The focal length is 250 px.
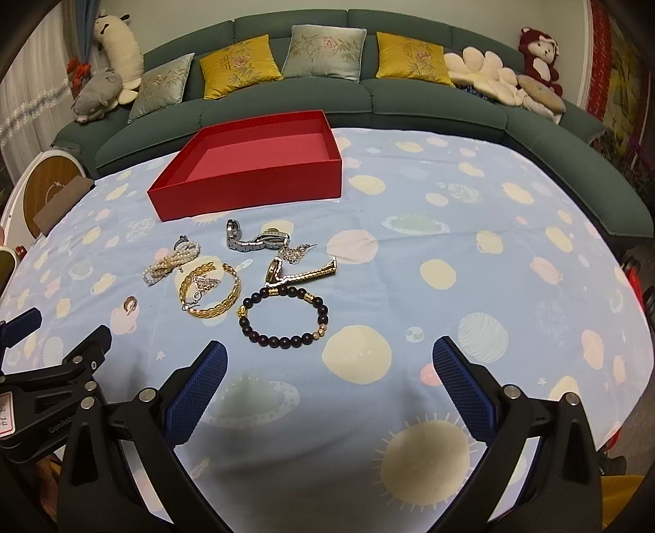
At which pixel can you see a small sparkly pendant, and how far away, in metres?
[205, 283], 0.211 metres

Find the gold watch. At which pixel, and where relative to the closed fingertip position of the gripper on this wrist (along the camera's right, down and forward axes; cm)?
(312, 275), offset (-1.4, -2.8, 8.1)

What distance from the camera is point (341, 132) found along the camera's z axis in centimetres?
43.7

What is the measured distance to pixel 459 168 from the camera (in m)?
0.35

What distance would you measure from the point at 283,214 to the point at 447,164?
0.28 metres

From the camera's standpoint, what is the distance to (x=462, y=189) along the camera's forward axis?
0.30m

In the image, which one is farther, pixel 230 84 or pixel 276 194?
pixel 230 84

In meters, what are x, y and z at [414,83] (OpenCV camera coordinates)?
(0.413, -0.866, 0.910)

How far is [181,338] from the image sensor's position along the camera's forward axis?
0.17 meters

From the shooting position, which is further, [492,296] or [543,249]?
[543,249]

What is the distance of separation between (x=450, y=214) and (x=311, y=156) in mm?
227

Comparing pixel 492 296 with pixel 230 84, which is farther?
pixel 230 84

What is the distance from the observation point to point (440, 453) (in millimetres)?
114

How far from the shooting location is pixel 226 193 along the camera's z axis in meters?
0.26

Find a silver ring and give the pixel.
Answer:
[180,244]

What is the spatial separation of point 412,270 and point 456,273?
0.04 metres

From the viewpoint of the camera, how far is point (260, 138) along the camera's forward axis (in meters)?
0.43

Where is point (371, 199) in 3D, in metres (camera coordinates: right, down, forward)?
(0.051, -0.077, 0.285)

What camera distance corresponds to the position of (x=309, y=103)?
2.710 feet

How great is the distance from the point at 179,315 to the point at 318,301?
123 millimetres
